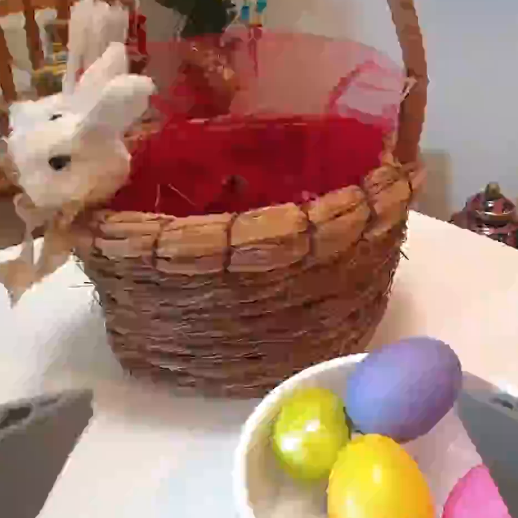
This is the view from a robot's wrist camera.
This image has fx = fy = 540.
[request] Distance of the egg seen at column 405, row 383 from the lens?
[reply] roughly 0.222 meters
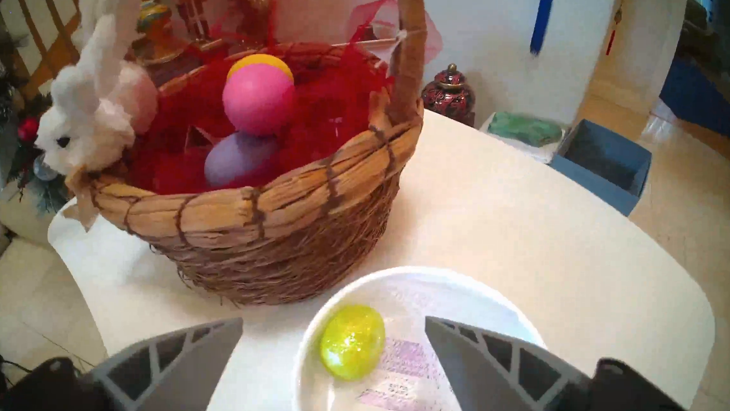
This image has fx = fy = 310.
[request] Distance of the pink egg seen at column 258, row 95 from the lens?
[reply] roughly 0.160 meters
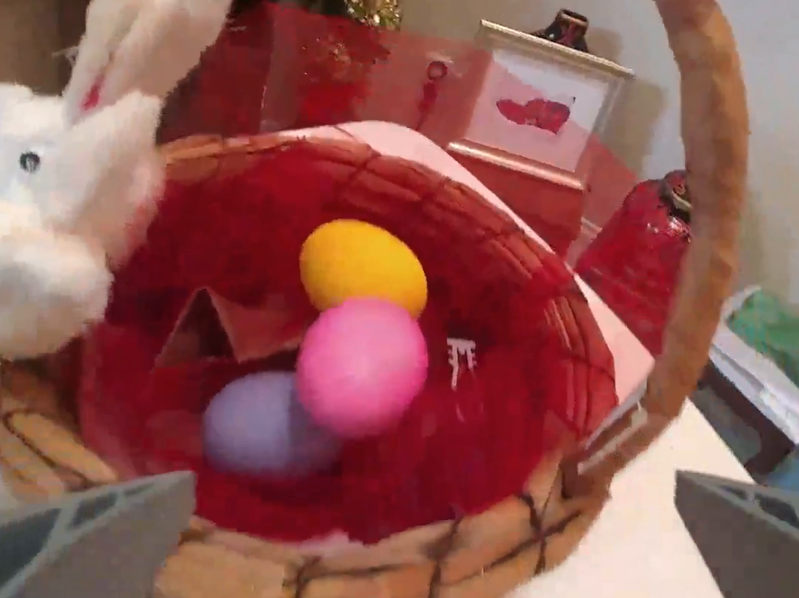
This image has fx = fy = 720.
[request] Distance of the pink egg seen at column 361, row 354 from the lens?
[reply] roughly 0.212 meters
